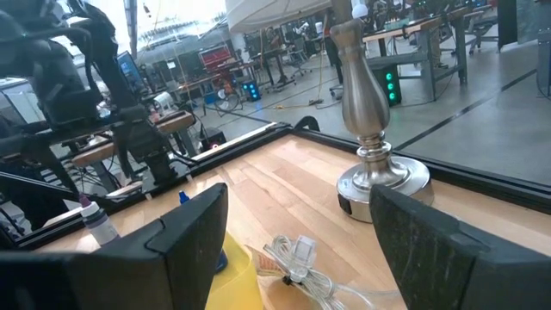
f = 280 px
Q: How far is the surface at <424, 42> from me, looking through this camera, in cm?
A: 290.4 centimeters
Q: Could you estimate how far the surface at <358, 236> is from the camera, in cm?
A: 36.1 centimeters
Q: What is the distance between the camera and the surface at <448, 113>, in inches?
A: 98.9 inches
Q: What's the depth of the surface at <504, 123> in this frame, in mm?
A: 2047 millimeters
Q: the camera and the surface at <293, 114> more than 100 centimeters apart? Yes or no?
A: Yes
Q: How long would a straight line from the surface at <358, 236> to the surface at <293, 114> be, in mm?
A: 3162 millimeters
